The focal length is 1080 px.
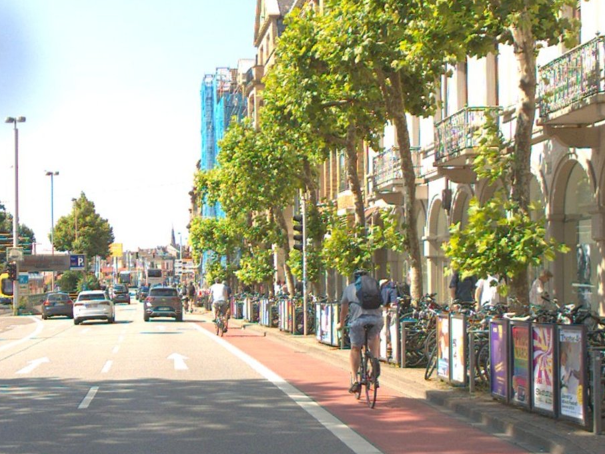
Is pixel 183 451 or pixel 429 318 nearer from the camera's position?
pixel 183 451

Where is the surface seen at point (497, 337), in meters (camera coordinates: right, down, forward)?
(2.37, 1.29, 13.48)

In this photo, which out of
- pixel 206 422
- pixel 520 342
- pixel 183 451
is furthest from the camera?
pixel 520 342

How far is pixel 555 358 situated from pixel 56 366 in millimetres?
11700

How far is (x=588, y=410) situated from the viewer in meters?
10.7

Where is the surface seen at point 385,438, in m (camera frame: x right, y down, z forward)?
(0.82, 2.01, 10.78)

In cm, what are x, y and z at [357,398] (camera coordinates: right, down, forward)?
(73, 218, 1450)

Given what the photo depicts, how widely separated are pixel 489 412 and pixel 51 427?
4908 mm

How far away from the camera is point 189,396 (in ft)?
47.1

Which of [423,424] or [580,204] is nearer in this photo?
[423,424]

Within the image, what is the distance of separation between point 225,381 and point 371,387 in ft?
7.73

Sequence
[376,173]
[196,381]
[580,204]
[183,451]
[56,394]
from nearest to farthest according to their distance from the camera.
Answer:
[183,451], [56,394], [196,381], [580,204], [376,173]

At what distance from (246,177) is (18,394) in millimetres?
20923

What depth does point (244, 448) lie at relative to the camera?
1002cm

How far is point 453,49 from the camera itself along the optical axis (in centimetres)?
2203

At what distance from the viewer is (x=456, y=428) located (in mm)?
11516

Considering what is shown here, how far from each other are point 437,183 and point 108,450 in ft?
81.1

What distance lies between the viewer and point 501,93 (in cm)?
2766

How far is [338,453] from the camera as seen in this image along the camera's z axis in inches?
389

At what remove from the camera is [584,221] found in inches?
1031

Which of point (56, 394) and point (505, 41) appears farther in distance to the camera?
point (505, 41)

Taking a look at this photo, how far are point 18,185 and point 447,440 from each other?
6451 centimetres

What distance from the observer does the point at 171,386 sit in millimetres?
15858
